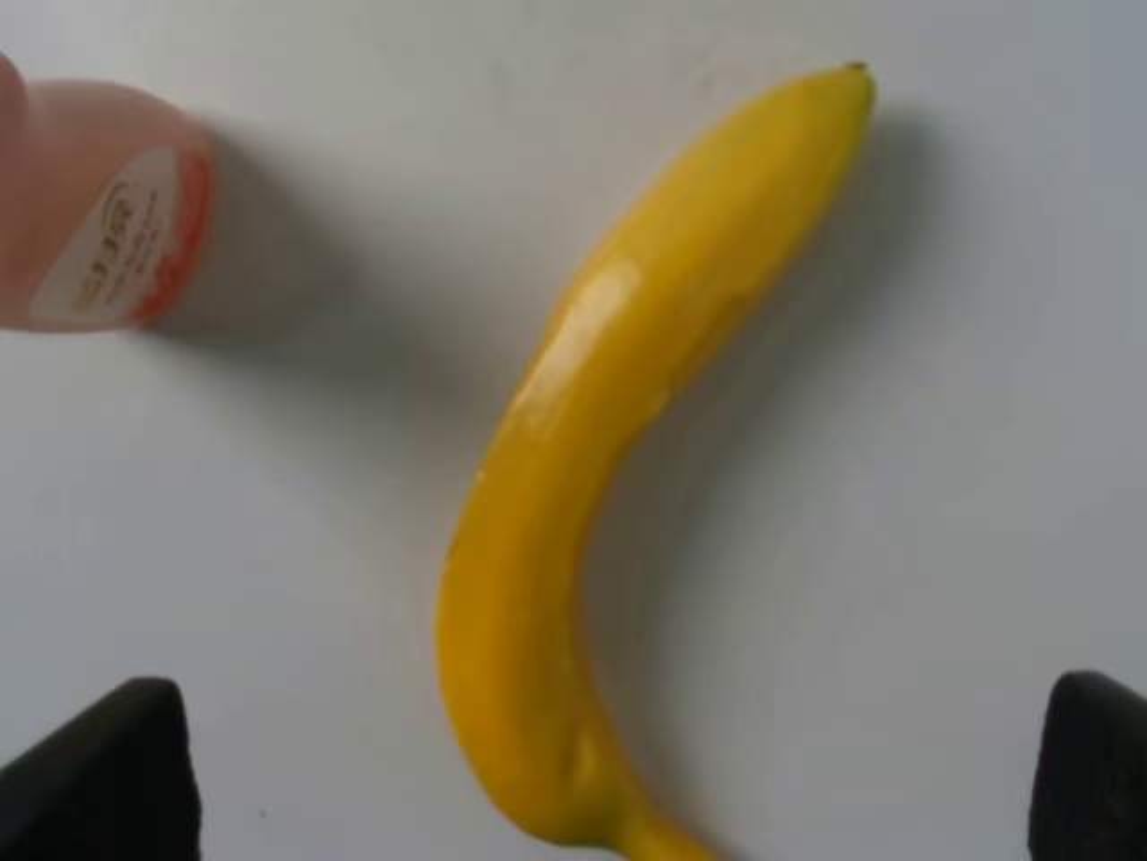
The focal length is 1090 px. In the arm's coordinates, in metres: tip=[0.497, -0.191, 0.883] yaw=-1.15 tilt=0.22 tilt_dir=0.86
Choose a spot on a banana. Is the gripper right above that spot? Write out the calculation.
Banana: at (592, 501)
Spot straight below the gripper: (623, 454)
Error right in the picture: about -0.007 m
Error up in the picture: about -0.012 m
Picture right, in the arm's axes = (cos(yaw), sin(yaw)) = (cos(-1.15), sin(-1.15)) = (0.408, -0.913)
Picture up, in the arm's axes = (-sin(yaw), cos(yaw)) = (0.913, 0.408)
Move = error right * picture right + error up * picture up = -0.007 * (0.408, -0.913) + (-0.012) * (0.913, 0.408) = (-0.014, 0.001) m
Goal = tip + move = (0.497, -0.191) + (-0.014, 0.001) = (0.483, -0.190) m
Distance to move = sqrt((-0.014)^2 + 0.001^2) = 0.014 m
Lined up (within 0.02 m)? 0.014 < 0.02, so yes
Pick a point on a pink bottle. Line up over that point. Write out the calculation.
Pink bottle: at (92, 208)
Spot straight below the gripper: (623, 454)
Error right in the picture: about -0.103 m
Error up in the picture: about 0.052 m
Picture right, in the arm's axes = (cos(yaw), sin(yaw)) = (cos(-1.15), sin(-1.15)) = (0.408, -0.913)
Picture up, in the arm's axes = (-sin(yaw), cos(yaw)) = (0.913, 0.408)
Move = error right * picture right + error up * picture up = -0.103 * (0.408, -0.913) + 0.052 * (0.913, 0.408) = (0.005, 0.115) m
Goal = tip + move = (0.497, -0.191) + (0.005, 0.115) = (0.502, -0.076) m
Distance to move = sqrt(0.005^2 + 0.115^2) = 0.115 m
Lined up already (within 0.02 m)? 0.115 >= 0.02, so no
